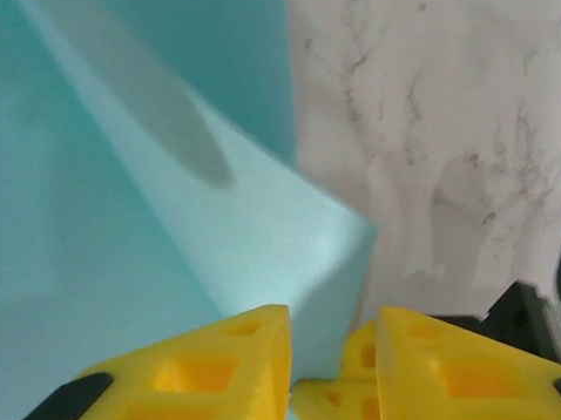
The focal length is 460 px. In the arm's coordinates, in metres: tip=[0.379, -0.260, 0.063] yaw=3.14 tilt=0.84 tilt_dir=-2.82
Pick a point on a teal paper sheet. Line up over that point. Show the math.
Teal paper sheet: pixel (71, 276)
Spot straight below the gripper: (232, 273)
Error right in the image ≈ -0.034 m
Error up in the image ≈ 0.006 m
Image right, in the arm's axes = (cos(yaw), sin(yaw)) = (cos(3.14), sin(3.14)) = (-1.000, 0.002)
Image up, in the arm's axes = (-sin(yaw), cos(yaw)) = (-0.002, -1.000)
Move = error right × image right + error up × image up = -0.034 × (-1.000, 0.002) + 0.006 × (-0.002, -1.000) = (0.034, -0.006) m
Goal = tip + move = (0.379, -0.260) + (0.034, -0.006) = (0.413, -0.266) m
Distance to move = √(0.034² + (-0.006)²) = 0.035 m
Lined up before moving (within 0.02 m)? 0.035 ≥ 0.02, so no
